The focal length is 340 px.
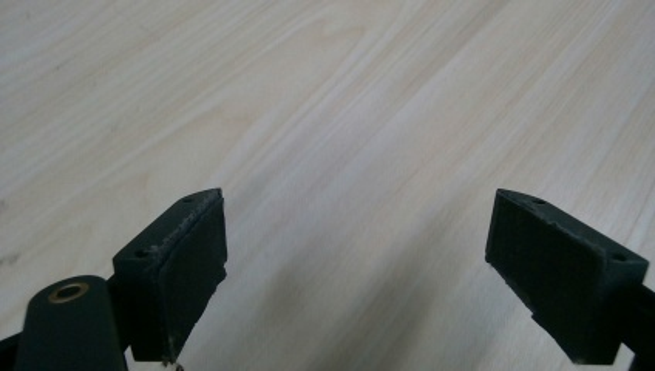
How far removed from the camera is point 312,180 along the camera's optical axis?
0.147 metres

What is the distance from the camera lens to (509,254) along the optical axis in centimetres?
8.7

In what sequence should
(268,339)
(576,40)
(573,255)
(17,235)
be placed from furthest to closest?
(576,40) → (17,235) → (268,339) → (573,255)

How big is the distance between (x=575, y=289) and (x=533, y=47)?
15.1cm

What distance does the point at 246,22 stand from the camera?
18.9 cm

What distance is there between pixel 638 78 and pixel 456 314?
149mm

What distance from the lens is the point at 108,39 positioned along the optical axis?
0.188 m

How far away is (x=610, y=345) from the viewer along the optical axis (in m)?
0.065

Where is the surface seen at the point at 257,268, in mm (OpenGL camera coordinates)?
(-28, -33, -133)

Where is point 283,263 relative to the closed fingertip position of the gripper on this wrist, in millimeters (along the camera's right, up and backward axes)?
(-27, -23, -19)

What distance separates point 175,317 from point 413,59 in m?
0.158

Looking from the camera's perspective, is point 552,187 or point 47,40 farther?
point 47,40

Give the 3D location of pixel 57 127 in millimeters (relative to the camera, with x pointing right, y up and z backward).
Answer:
(-134, 29, -165)

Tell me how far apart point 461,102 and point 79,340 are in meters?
0.162

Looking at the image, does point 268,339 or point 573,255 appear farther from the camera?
point 268,339

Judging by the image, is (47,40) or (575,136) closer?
(575,136)

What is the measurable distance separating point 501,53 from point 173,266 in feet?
0.591

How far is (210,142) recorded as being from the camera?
6.17 inches

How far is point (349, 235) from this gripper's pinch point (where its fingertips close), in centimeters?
2.6

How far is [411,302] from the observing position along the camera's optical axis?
0.125 metres

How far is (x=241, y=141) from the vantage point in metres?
0.156

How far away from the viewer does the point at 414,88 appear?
0.164 metres

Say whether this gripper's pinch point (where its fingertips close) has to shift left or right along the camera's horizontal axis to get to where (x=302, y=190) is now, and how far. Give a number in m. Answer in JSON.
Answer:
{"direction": "left", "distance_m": 0.021}

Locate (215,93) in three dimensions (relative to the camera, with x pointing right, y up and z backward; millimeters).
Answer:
(-57, 46, -169)

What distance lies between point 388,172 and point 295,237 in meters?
0.049

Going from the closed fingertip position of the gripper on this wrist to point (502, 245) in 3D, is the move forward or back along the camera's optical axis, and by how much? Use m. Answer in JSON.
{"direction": "back", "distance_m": 0.024}

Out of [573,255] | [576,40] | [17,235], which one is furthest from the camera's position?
[576,40]
